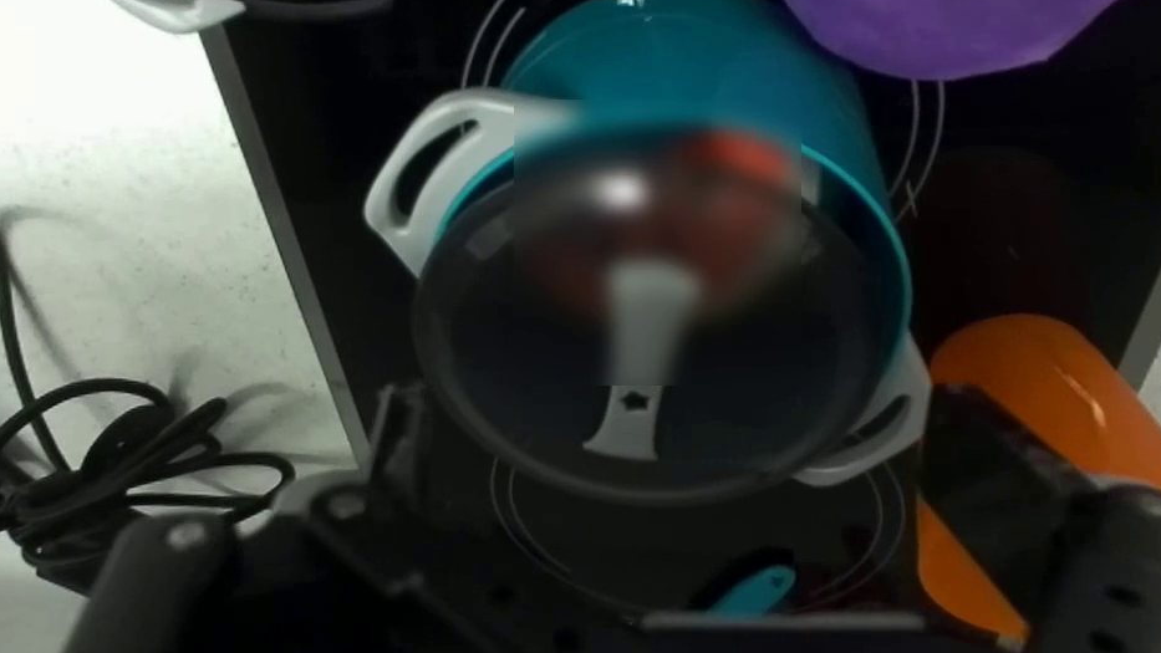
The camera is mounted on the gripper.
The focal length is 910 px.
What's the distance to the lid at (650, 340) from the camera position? That's 20.3 cm.
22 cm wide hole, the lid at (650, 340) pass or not Yep.
